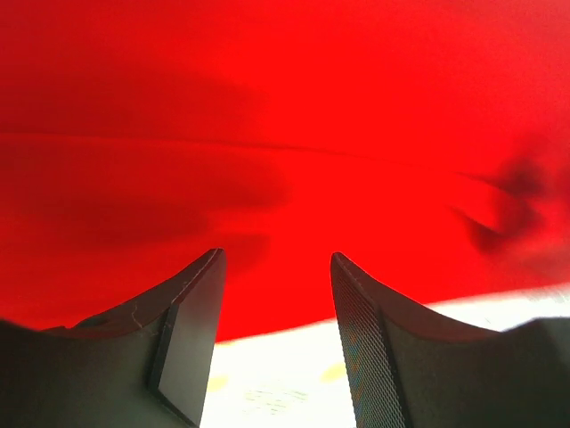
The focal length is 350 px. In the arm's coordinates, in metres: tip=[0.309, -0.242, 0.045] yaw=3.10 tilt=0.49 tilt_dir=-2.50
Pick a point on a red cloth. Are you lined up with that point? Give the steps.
Red cloth: pixel (283, 134)
Where the gripper would land: (256, 230)
Error right in the picture ≈ 0.013 m
Error up in the picture ≈ 0.047 m
Picture right, in the arm's axes = (cos(yaw), sin(yaw)) = (cos(3.10), sin(3.10)) = (-0.999, 0.042)
Picture up, in the arm's axes = (-sin(yaw), cos(yaw)) = (-0.042, -0.999)
Move = error right × picture right + error up × picture up = 0.013 × (-0.999, 0.042) + 0.047 × (-0.042, -0.999) = (-0.015, -0.046) m
Goal = tip + move = (0.309, -0.242) + (-0.015, -0.046) = (0.294, -0.288) m
Distance to move = √((-0.015)² + (-0.046)²) = 0.048 m
Lined up (within 0.02 m)? 0.048 ≥ 0.02, so no
